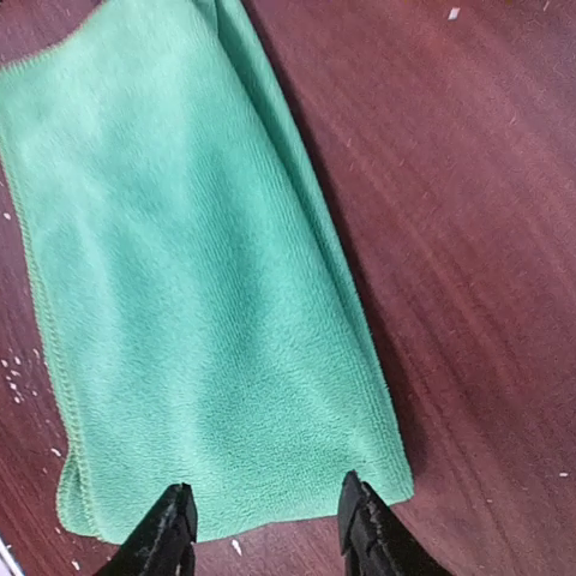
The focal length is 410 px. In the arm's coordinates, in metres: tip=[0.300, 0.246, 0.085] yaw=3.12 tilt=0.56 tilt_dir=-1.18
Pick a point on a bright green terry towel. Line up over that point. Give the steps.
Bright green terry towel: at (211, 354)
Where the gripper would land: (303, 444)
Gap right in the image: about -0.035 m
Gap up in the image: about 0.034 m
Image right, in the arm's axes = (cos(yaw), sin(yaw)) = (cos(3.12), sin(3.12)) = (-1.000, 0.022)
Image up, in the arm's axes = (-sin(yaw), cos(yaw)) = (-0.022, -1.000)
Move = gap right * image right + gap up * image up = -0.035 * (-1.000, 0.022) + 0.034 * (-0.022, -1.000) = (0.034, -0.035) m
Target = tip + move = (0.300, 0.246) + (0.034, -0.035) = (0.334, 0.211) m
Distance to move = sqrt(0.034^2 + (-0.035)^2) = 0.049 m
Lined up already (within 0.02 m)? 0.049 >= 0.02, so no
